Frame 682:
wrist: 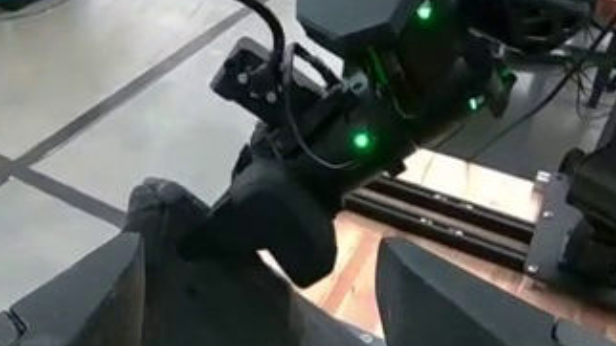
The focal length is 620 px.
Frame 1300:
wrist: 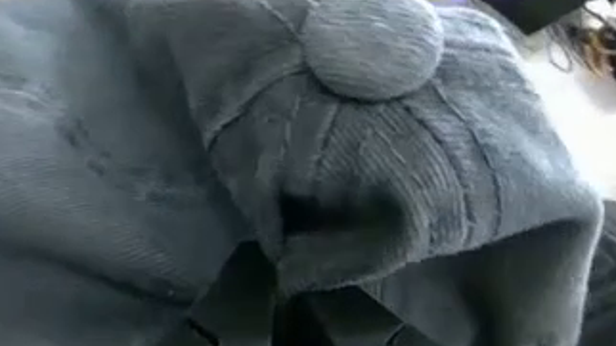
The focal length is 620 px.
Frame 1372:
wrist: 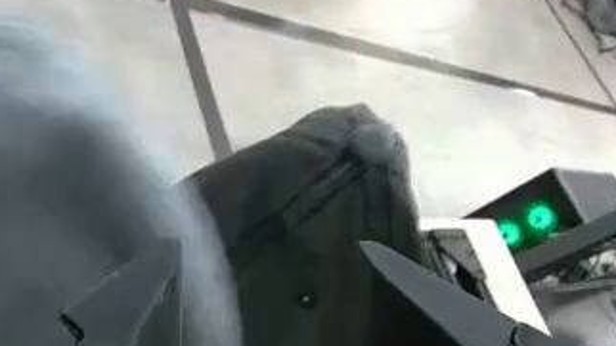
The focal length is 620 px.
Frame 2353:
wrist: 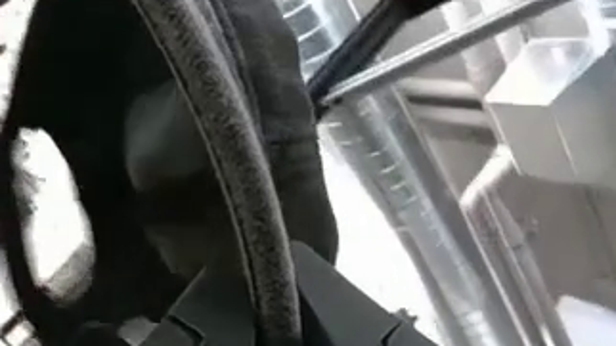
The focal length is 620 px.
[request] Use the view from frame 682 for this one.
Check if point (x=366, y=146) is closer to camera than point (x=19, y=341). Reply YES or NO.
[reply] NO
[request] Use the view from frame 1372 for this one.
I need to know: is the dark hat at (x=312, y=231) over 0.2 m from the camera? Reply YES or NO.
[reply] YES
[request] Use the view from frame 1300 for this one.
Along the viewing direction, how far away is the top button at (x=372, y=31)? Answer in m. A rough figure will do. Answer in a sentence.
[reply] Measured from the camera, the top button at (x=372, y=31) is 0.09 m away.
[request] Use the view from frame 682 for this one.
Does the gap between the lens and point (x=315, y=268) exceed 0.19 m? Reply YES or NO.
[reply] YES
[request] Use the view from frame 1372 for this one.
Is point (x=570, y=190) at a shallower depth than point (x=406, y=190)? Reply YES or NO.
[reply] NO
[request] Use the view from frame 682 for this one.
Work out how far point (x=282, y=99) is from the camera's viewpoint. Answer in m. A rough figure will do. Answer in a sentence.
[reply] Point (x=282, y=99) sits 0.35 m from the camera.
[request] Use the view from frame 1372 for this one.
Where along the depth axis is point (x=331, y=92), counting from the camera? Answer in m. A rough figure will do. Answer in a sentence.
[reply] From the lens, point (x=331, y=92) is about 2.55 m away.
